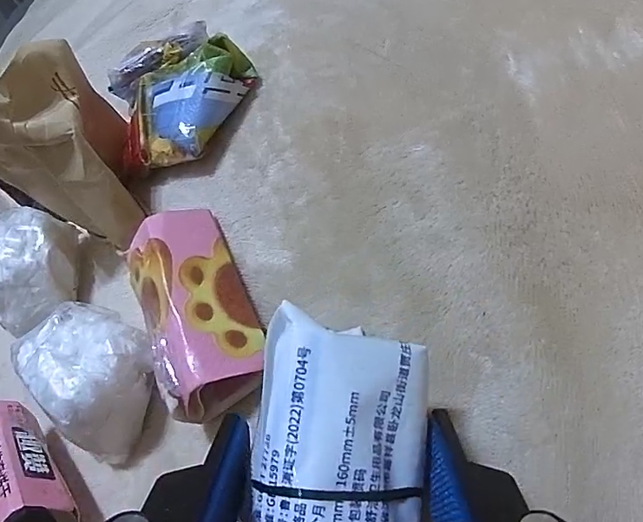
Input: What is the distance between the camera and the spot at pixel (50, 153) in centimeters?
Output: 17.0 centimetres.
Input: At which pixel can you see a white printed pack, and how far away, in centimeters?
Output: (337, 502), 9.2 centimetres
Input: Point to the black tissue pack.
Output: No black tissue pack in this image.
